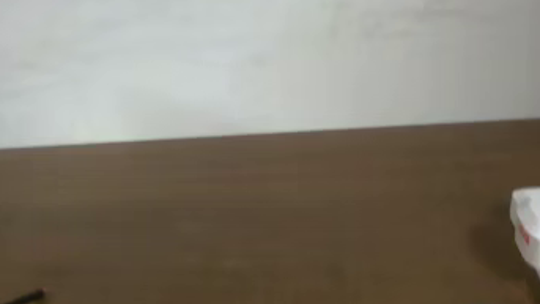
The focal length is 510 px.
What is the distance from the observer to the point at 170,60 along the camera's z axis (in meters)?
0.620

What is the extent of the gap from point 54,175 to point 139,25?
0.702 ft

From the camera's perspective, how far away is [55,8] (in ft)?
1.973

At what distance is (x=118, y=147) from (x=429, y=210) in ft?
1.301

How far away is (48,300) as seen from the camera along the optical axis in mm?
413

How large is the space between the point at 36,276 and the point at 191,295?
0.497ft

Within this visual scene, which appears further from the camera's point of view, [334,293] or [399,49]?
[399,49]

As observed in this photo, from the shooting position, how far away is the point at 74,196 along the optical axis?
565 mm

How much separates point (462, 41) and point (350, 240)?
0.271 metres

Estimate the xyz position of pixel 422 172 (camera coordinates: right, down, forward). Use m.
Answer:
(0.153, 0.020, 0.537)

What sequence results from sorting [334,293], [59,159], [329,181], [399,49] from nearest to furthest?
[334,293] → [329,181] → [399,49] → [59,159]

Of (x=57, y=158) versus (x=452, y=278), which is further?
(x=57, y=158)

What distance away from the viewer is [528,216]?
368 mm

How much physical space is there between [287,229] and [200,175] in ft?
0.485

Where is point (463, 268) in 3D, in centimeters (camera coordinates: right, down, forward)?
(14.5, 8.8, 40.6)

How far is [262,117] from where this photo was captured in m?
0.646

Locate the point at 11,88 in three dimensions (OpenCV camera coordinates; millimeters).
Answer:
(-352, -86, 661)

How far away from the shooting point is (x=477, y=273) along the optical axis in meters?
0.400

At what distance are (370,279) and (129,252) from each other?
21.3 centimetres

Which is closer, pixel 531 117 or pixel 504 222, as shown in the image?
pixel 504 222

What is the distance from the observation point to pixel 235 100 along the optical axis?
0.638 m

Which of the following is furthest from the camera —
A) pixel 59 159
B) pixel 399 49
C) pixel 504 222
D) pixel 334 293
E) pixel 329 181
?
pixel 59 159

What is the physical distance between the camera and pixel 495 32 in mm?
566
